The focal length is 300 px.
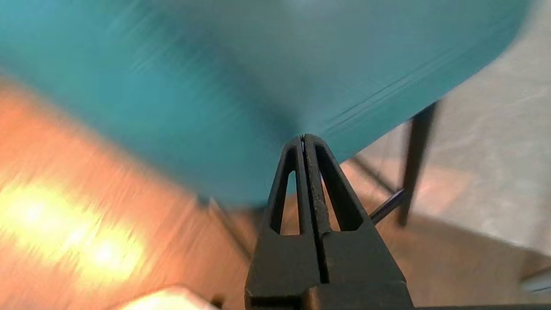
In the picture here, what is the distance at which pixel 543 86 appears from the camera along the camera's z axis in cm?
92.1

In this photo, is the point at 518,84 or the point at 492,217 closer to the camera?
the point at 492,217

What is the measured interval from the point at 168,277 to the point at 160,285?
2.7 cm

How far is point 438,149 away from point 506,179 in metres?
0.178

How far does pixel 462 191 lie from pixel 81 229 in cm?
106.0

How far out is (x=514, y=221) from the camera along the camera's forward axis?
709 millimetres

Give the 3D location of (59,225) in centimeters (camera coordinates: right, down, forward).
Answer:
(-64.3, 20.9, 89.2)

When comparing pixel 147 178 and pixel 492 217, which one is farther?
pixel 147 178

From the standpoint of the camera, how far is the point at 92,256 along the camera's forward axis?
822 mm

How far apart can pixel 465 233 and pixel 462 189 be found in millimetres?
120

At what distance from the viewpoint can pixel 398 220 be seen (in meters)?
0.745

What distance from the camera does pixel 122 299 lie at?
74.5 centimetres

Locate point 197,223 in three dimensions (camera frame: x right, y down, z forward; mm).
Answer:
(-211, 186, 818)

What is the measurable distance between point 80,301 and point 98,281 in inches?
2.65

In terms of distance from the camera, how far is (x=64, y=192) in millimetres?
951

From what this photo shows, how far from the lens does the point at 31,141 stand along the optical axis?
3.601 ft

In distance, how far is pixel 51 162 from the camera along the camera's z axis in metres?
1.027

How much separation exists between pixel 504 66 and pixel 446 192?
0.551m

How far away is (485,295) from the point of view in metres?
0.637

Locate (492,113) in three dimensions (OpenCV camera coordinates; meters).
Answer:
(0.659, -0.126, 0.895)
